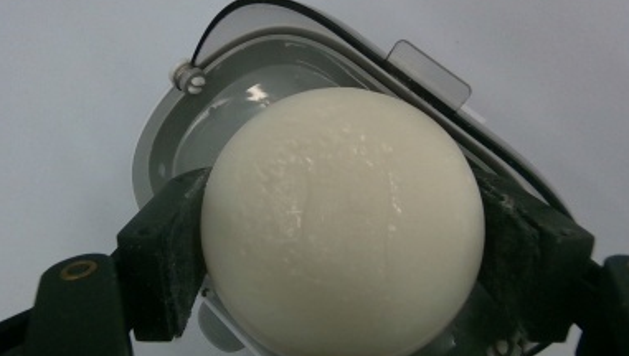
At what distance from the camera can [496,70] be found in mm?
146

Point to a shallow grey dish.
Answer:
[207, 132]

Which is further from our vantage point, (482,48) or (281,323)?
(482,48)

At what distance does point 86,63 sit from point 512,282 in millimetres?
202

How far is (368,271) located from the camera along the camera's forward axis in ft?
0.238

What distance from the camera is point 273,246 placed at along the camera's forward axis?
0.075 metres

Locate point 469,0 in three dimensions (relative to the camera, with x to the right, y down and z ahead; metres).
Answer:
(0.066, -0.075, 0.152)

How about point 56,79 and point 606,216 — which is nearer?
point 606,216

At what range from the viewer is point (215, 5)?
6.68 inches

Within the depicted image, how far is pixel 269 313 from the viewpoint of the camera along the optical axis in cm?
7.6

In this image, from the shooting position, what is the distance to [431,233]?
7.5 centimetres

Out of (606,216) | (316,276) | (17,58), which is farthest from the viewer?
(17,58)

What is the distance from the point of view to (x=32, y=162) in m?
0.171

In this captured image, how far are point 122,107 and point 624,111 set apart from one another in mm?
212

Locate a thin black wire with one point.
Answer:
(304, 12)

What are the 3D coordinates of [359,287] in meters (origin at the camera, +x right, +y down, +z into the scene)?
(0.009, 0.022, 0.073)

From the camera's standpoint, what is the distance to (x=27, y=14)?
0.185 m

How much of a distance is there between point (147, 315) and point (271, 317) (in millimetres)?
25

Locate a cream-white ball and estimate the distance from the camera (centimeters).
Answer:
(340,226), 7.4 centimeters

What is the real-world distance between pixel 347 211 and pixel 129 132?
5.29 inches
